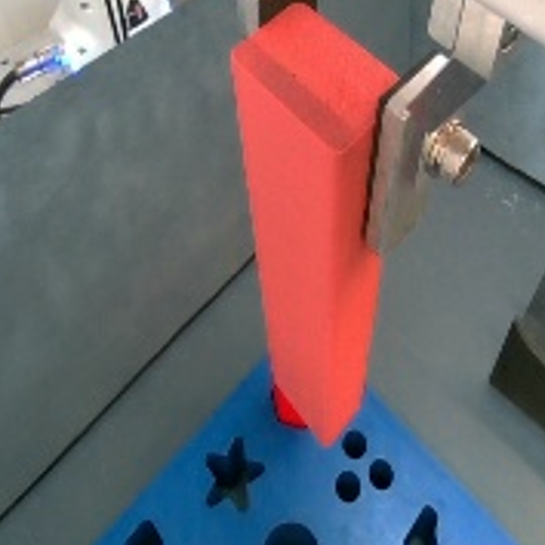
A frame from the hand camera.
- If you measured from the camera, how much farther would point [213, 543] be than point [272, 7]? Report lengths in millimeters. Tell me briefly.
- Approximately 205 mm.
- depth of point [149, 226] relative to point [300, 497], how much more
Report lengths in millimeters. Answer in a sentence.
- It's 120 mm deeper.
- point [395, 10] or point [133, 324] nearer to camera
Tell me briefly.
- Point [133, 324], it seems.
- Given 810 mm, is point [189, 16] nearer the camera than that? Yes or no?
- Yes
